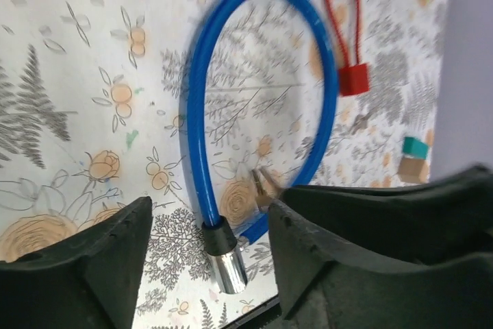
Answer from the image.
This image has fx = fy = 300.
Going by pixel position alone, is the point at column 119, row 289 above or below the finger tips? Below
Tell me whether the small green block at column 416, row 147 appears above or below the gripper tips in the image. Above
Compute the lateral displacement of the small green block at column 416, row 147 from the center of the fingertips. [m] Right by 0.320 m
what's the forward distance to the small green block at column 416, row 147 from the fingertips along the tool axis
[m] Approximately 0.234 m
